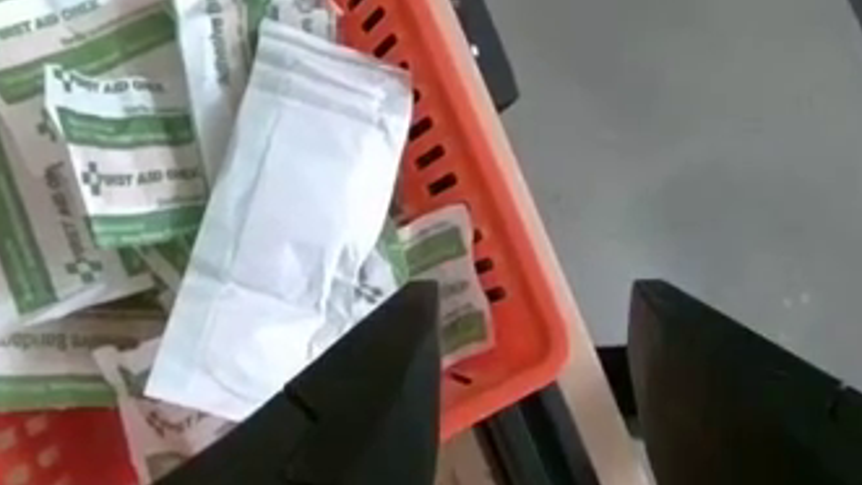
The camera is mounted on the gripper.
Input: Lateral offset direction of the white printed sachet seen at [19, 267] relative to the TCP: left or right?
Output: Going by the photo, left.
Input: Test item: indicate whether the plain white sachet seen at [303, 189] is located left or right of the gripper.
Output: Looks like left.
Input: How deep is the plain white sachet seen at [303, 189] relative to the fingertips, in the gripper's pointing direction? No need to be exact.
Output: 2 in from the fingertips.
